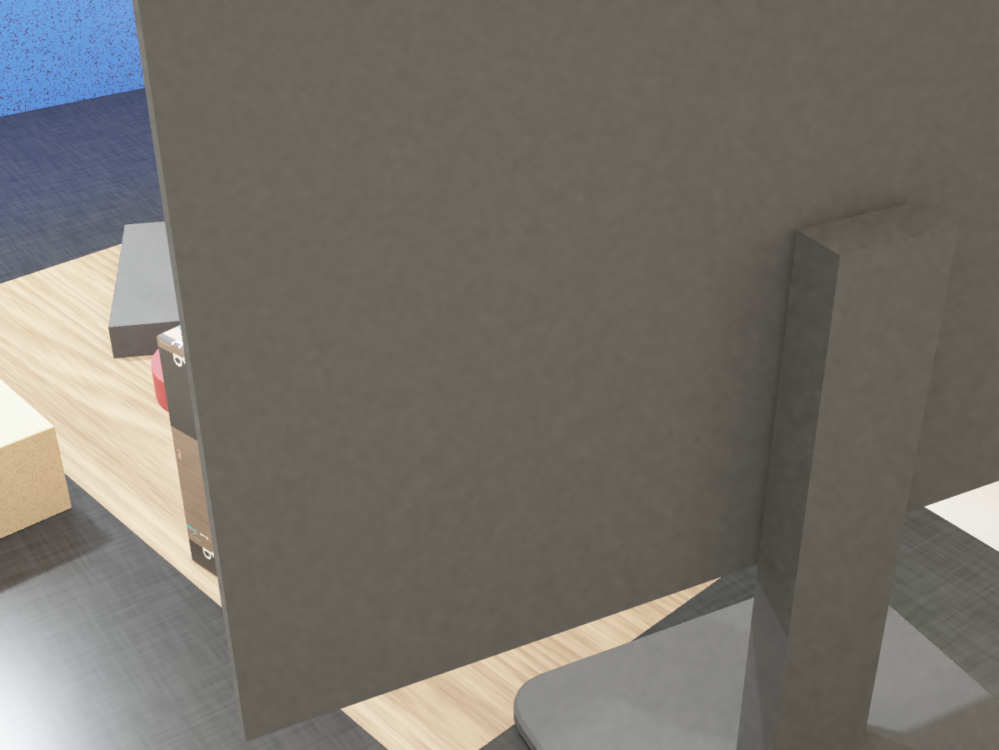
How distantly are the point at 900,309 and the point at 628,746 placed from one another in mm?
257

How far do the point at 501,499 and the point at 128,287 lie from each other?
612 millimetres

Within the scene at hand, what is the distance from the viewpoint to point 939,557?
0.766 m

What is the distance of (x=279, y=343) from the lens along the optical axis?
413 mm

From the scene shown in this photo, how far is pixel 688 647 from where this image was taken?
688 millimetres

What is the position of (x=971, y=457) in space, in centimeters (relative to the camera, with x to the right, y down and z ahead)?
(21.7, 3.8, 60.4)

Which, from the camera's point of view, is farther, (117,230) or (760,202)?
(117,230)

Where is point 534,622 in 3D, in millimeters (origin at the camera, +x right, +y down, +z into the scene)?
(14, 98, 523)

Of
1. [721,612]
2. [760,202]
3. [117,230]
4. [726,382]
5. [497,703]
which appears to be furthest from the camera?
[117,230]

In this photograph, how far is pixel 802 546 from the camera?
0.535 meters

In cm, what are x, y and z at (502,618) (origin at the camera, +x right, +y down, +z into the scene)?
(0.1, 9.5, 51.4)

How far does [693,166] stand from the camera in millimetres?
454

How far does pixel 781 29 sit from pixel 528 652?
14.79 inches

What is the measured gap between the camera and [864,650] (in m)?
0.589

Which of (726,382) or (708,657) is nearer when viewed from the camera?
(726,382)

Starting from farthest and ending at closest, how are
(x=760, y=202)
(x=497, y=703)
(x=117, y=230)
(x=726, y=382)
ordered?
1. (x=117, y=230)
2. (x=497, y=703)
3. (x=726, y=382)
4. (x=760, y=202)

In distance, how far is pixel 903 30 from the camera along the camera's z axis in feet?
1.538

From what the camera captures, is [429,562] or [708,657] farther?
[708,657]

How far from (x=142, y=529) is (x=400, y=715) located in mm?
227

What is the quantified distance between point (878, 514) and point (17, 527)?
1.679 feet

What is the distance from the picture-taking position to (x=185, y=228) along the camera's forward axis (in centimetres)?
38.1

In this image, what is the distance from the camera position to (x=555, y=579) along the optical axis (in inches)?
20.38
